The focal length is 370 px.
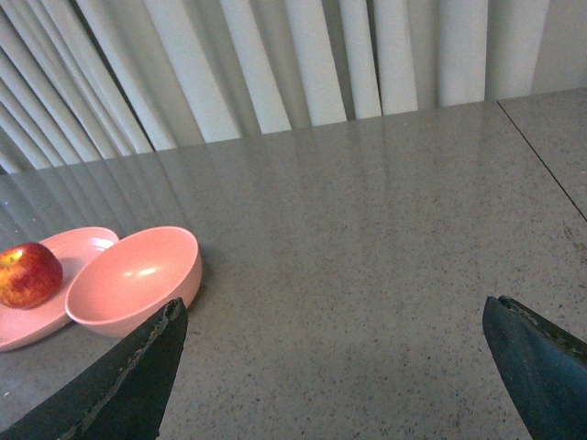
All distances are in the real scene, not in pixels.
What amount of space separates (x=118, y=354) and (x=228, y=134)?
70.9 centimetres

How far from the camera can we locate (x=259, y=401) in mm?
288

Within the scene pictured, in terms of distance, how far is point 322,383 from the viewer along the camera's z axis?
0.29m

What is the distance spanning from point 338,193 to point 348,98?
25.6 cm

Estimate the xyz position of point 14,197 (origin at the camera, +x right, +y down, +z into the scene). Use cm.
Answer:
(-60.6, -5.8, 78.3)

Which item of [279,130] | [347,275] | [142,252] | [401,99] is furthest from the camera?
[279,130]

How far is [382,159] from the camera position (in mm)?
542

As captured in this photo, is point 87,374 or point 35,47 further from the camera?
point 35,47

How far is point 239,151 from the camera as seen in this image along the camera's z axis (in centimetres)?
68.2

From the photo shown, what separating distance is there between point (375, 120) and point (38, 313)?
1.900 ft

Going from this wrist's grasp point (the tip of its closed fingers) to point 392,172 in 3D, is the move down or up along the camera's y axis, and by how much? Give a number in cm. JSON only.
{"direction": "up", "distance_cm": 9.4}

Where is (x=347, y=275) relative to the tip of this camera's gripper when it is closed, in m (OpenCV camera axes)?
(0.046, 0.030, 0.273)

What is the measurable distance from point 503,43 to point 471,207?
343 mm

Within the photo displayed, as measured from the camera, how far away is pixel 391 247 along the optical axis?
1.282 feet

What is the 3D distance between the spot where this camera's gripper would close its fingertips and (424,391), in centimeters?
21.0

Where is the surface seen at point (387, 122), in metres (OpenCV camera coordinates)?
(0.162, -0.177, 0.632)

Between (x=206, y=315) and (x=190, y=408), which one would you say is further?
(x=206, y=315)

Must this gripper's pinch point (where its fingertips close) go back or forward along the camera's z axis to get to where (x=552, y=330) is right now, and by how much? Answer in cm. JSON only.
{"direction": "back", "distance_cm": 1.8}

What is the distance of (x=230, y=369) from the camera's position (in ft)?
1.04

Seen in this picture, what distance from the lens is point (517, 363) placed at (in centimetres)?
8.6

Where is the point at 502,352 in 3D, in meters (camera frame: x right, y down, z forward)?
(0.053, 0.033, 0.092)

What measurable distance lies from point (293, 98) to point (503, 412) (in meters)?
0.59

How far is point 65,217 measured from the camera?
64.3 cm

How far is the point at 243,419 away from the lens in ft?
0.92

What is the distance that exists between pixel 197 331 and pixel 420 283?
0.22 m

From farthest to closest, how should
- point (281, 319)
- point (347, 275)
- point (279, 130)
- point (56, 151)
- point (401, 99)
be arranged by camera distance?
1. point (56, 151)
2. point (279, 130)
3. point (401, 99)
4. point (347, 275)
5. point (281, 319)

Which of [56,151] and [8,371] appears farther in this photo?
[56,151]
